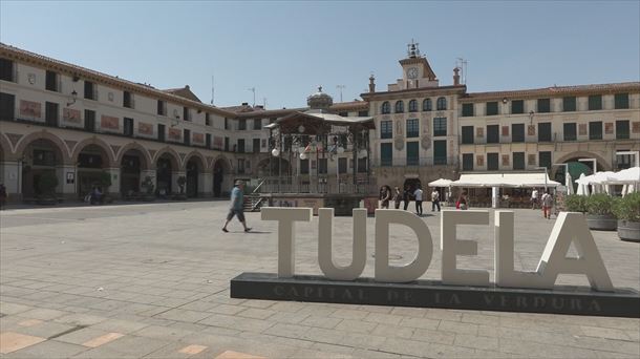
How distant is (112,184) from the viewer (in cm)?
3875

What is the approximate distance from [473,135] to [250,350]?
4336cm

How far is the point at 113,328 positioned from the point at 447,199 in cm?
3362

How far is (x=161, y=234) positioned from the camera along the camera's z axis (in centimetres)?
1300

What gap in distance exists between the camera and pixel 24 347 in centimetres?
397

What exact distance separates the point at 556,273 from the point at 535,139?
1630 inches

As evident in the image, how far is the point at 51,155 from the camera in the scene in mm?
36562

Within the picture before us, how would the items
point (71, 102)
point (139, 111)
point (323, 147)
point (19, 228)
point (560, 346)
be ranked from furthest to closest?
point (139, 111) → point (71, 102) → point (323, 147) → point (19, 228) → point (560, 346)

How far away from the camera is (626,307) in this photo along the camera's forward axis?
4.90 meters

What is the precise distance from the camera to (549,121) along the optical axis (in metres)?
41.9

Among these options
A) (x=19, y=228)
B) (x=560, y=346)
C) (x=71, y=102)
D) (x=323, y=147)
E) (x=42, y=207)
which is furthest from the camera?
(x=71, y=102)

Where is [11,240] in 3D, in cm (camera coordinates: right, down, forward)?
(-768, 153, 1123)

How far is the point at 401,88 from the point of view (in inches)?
1866

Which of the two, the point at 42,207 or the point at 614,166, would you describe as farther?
the point at 614,166

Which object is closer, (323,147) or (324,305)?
(324,305)

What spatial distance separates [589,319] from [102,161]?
41.8m

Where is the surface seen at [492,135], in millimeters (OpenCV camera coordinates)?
(16604, -4189, 43469)

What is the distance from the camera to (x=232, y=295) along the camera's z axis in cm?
573

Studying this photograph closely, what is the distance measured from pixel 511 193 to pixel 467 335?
126ft

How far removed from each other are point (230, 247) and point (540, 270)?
6.84 meters

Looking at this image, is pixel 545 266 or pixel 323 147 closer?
pixel 545 266

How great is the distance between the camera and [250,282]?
18.7 feet

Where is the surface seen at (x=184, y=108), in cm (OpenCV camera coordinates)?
(-1469, -766, 4884)
